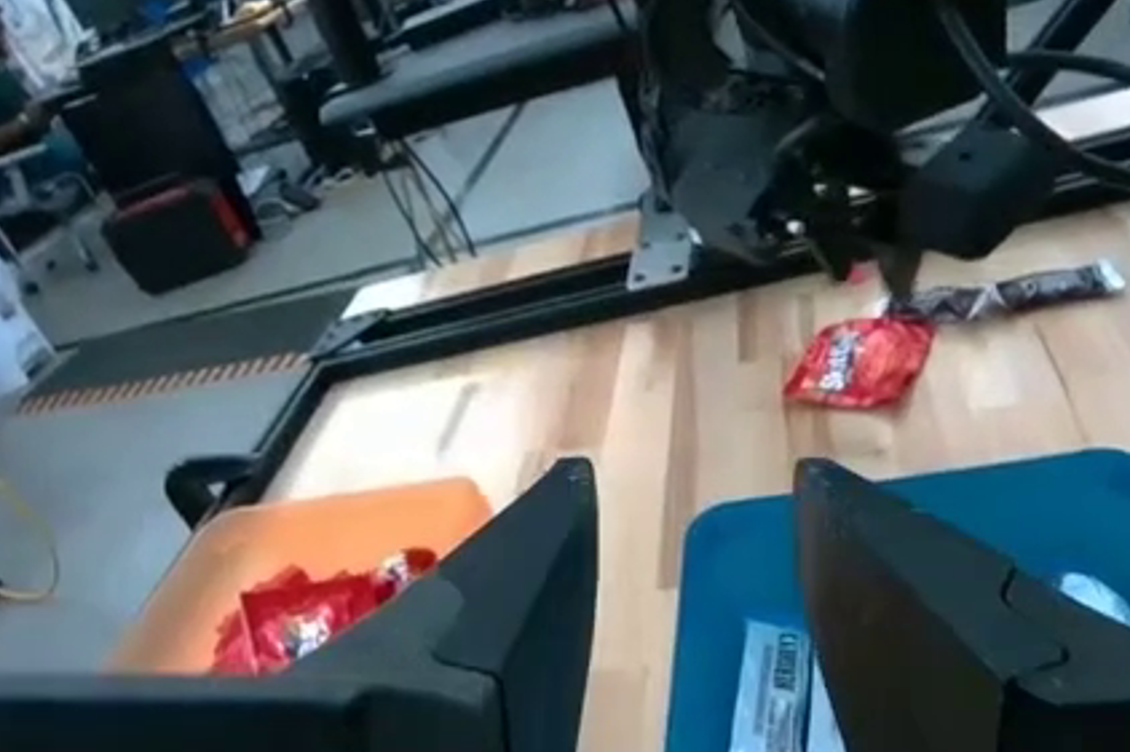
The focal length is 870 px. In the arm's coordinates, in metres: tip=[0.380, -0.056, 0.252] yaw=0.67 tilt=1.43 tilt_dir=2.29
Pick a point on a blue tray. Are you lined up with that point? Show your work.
Blue tray: at (1077, 512)
Going straight down, the gripper lands: below the picture
Error right in the picture ~ 0.122 m
Error up in the picture ~ 0.186 m
Picture right, in the arm's axes = (cos(yaw), sin(yaw)) = (cos(0.67), sin(0.67)) = (0.784, 0.621)
Picture up, in the arm's axes = (-sin(yaw), cos(yaw)) = (-0.621, 0.784)
Move = error right * picture right + error up * picture up = 0.122 * (0.784, 0.621) + 0.186 * (-0.621, 0.784) = (-0.020, 0.222) m
New position = tip + move = (0.380, -0.056) + (-0.020, 0.222) = (0.360, 0.166) m
Distance to move = sqrt((-0.020)**2 + 0.222**2) = 0.223 m
Lined up (within 0.02 m)? 0.223 >= 0.02, so no
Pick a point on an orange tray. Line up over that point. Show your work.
Orange tray: at (333, 533)
Going straight down, the gripper lands: below the picture
Error right in the picture ~ -0.244 m
Error up in the picture ~ 0.296 m
Picture right, in the arm's axes = (cos(yaw), sin(yaw)) = (cos(0.67), sin(0.67)) = (0.784, 0.621)
Picture up, in the arm's axes = (-sin(yaw), cos(yaw)) = (-0.621, 0.784)
Move = error right * picture right + error up * picture up = -0.244 * (0.784, 0.621) + 0.296 * (-0.621, 0.784) = (-0.375, 0.081) m
New position = tip + move = (0.380, -0.056) + (-0.375, 0.081) = (0.005, 0.025) m
Distance to move = sqrt((-0.375)**2 + 0.081**2) = 0.384 m
Lined up before moving (within 0.02 m)? 0.384 >= 0.02, so no
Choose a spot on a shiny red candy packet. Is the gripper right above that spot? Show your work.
Shiny red candy packet: at (863, 359)
Going straight down, the gripper lands: below the picture
Error right in the picture ~ 0.077 m
Error up in the picture ~ 0.377 m
Picture right, in the arm's axes = (cos(yaw), sin(yaw)) = (cos(0.67), sin(0.67)) = (0.784, 0.621)
Picture up, in the arm's axes = (-sin(yaw), cos(yaw)) = (-0.621, 0.784)
Move = error right * picture right + error up * picture up = 0.077 * (0.784, 0.621) + 0.377 * (-0.621, 0.784) = (-0.174, 0.343) m
New position = tip + move = (0.380, -0.056) + (-0.174, 0.343) = (0.206, 0.287) m
Distance to move = sqrt((-0.174)**2 + 0.343**2) = 0.385 m
Lined up (within 0.02 m)? 0.385 >= 0.02, so no
